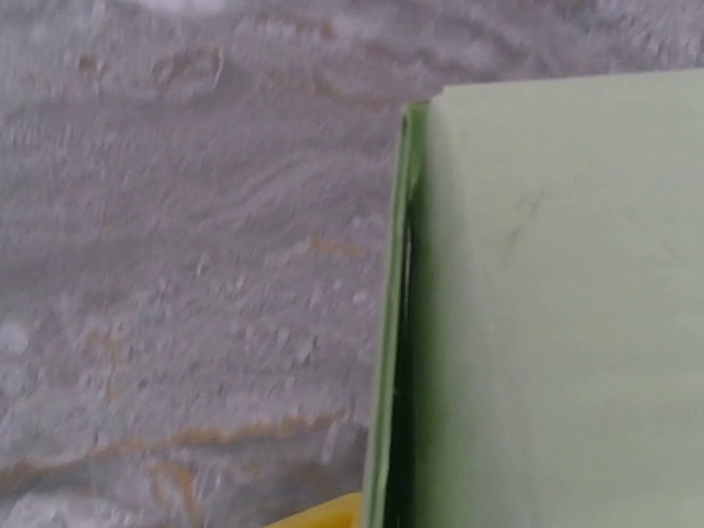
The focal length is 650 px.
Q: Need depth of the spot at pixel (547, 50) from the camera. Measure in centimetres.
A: Roughly 20.7 cm from the viewpoint.
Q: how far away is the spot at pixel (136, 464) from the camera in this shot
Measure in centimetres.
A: Its depth is about 18.3 cm.
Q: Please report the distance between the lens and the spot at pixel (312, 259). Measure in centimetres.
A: Estimated at 19.4 cm.
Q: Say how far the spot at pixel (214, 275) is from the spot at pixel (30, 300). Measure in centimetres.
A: My estimate is 5.2 cm.
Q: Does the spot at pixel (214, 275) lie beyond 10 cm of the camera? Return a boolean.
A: True
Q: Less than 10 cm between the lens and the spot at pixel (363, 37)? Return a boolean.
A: False
